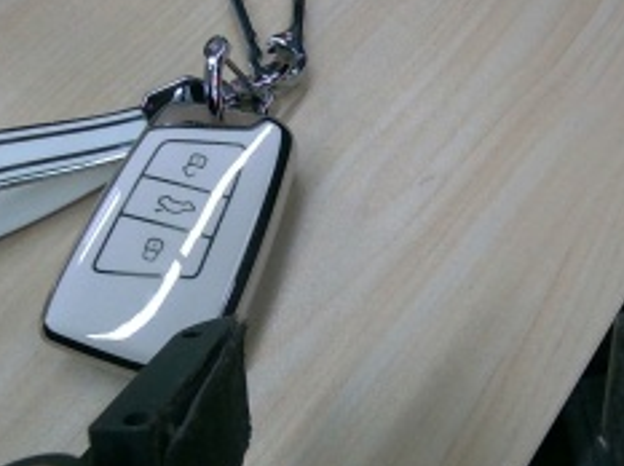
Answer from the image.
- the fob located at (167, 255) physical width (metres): 0.039
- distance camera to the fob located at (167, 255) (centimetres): 12.6
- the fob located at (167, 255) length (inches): 2.4
